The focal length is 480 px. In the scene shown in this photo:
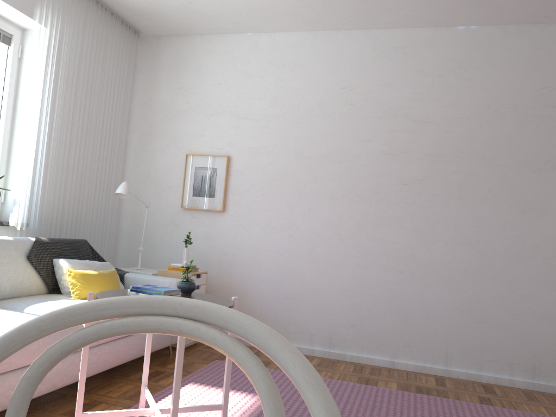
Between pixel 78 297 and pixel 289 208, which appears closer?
pixel 78 297

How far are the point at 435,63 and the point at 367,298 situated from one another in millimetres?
2084

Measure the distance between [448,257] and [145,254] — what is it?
280cm

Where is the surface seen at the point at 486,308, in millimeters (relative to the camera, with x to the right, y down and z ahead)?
(1673, 735, 3859)

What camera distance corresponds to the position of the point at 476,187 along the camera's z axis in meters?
3.94

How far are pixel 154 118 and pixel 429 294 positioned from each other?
3073 mm

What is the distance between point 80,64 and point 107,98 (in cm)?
45

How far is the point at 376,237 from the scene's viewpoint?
13.5ft

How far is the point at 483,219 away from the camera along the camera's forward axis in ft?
12.8

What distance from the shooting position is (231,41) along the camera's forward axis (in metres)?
4.62

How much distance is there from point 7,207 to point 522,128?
13.5 ft

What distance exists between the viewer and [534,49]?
389cm

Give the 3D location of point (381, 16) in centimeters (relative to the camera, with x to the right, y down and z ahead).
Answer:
(87, -167, 401)

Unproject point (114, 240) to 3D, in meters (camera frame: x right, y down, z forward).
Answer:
(-1.57, 0.22, 4.62)

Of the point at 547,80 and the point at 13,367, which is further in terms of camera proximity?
the point at 547,80

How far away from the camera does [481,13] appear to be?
12.5ft

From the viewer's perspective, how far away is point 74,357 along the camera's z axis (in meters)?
2.58

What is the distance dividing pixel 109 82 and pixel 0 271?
6.90 ft

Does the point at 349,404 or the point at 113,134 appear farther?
the point at 113,134

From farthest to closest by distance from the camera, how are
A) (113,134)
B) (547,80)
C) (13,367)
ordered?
(113,134) > (547,80) > (13,367)

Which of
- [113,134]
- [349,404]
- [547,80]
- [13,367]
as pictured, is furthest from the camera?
[113,134]

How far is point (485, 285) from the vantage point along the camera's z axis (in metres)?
3.87

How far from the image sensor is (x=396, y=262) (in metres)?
4.07
